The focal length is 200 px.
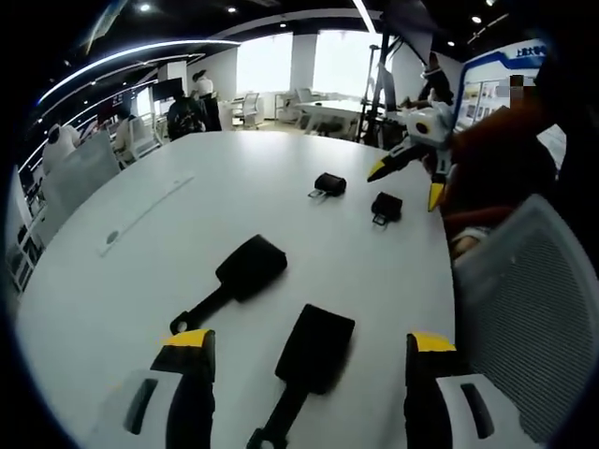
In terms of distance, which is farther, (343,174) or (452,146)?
(343,174)

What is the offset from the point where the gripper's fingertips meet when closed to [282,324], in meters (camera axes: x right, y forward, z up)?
(-0.029, 0.064, -0.024)

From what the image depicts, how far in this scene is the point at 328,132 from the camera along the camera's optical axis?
2.301 meters

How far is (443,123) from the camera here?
233 millimetres

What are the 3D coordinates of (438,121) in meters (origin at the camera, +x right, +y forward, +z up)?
(0.216, 0.234, 0.197)

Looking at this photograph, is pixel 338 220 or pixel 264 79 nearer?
pixel 338 220

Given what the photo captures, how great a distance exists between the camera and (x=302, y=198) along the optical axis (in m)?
0.334

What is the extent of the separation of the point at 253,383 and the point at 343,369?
82 mm

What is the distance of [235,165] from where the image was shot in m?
0.441

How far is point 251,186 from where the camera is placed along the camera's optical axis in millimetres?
361

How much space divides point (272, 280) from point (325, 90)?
14.420ft

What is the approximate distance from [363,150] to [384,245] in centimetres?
42.5

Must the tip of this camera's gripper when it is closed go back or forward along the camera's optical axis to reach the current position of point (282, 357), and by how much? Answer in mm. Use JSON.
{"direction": "forward", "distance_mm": 21}

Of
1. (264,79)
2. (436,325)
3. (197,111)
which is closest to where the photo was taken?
(436,325)

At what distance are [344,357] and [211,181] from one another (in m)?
0.403

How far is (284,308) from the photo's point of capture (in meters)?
0.193

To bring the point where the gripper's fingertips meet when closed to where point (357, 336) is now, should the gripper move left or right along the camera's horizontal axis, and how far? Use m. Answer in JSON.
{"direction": "right", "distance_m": 0.043}

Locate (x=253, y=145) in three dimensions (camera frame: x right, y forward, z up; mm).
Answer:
(-175, 557, 295)

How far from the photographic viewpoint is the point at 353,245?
259 mm

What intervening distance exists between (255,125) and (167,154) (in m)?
3.699

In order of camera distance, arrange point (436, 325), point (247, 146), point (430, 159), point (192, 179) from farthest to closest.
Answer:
1. point (247, 146)
2. point (192, 179)
3. point (430, 159)
4. point (436, 325)

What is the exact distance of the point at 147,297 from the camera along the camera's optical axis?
0.592 ft

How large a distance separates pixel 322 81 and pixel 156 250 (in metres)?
4.432

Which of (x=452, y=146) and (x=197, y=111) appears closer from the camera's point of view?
(x=452, y=146)

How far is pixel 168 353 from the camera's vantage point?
64 mm

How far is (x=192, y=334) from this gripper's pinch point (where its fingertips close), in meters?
0.073

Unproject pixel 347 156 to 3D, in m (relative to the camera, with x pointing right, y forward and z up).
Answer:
(0.106, 0.501, 0.225)
